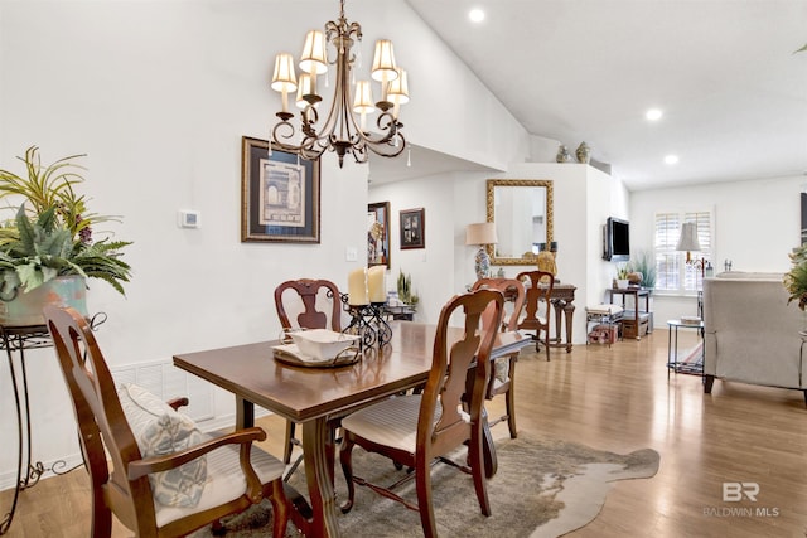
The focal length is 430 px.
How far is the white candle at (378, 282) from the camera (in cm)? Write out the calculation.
Edges: (376, 265), (377, 303)
True size ≈ 15.4 cm
Size in the image = √((377 - 376)² + (303 - 265)²) = 38 px
Distance from the camera = focal length × true size / size in the image = 430 × 15.4 / 38 = 174.3 cm
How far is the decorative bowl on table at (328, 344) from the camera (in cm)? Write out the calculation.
Edges: (291, 338), (358, 338)
True size ≈ 25.4 cm
Size in the image = 358 - 291 = 67 px
Distance from the camera = focal length × true size / size in the image = 430 × 25.4 / 67 = 163.0 cm
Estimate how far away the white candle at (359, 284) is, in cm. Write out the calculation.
Edges: (356, 268), (358, 306)
True size ≈ 15.4 cm
Size in the image = √((358 - 356)² + (306 - 268)²) = 38 px
Distance from the camera = focal length × true size / size in the image = 430 × 15.4 / 38 = 174.3 cm
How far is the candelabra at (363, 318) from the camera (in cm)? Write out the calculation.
Edges: (342, 294), (388, 342)
True size ≈ 29.7 cm
Size in the image = √((388 - 342)² + (342 - 294)²) = 66 px
Distance from the camera = focal length × true size / size in the image = 430 × 29.7 / 66 = 193.5 cm
